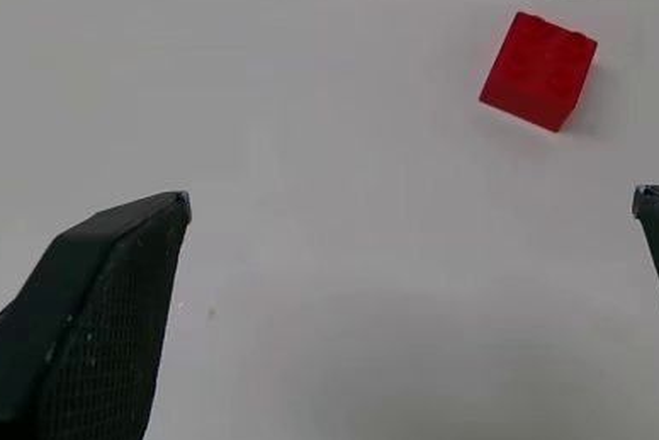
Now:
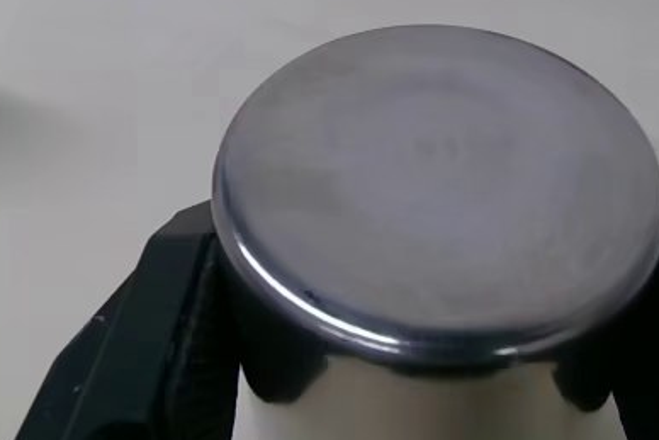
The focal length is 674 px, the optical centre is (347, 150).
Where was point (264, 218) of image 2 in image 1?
moved
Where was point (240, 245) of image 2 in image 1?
moved
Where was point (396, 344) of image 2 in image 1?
moved
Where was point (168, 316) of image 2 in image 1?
on the gripper
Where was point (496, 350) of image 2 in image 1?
on the gripper
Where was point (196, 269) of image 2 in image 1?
on the gripper
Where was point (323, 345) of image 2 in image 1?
on the gripper
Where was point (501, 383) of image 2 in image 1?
on the gripper
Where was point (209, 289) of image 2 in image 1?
on the gripper
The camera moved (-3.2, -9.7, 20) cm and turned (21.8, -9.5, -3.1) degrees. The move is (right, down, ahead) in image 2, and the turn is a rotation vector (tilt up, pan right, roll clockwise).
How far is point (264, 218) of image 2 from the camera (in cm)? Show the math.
In image 1: it moved, so can't triangulate
Depth by eye ≈ 6.8 cm
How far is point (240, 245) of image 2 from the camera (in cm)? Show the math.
In image 1: it moved, so can't triangulate
Depth by eye ≈ 6.6 cm
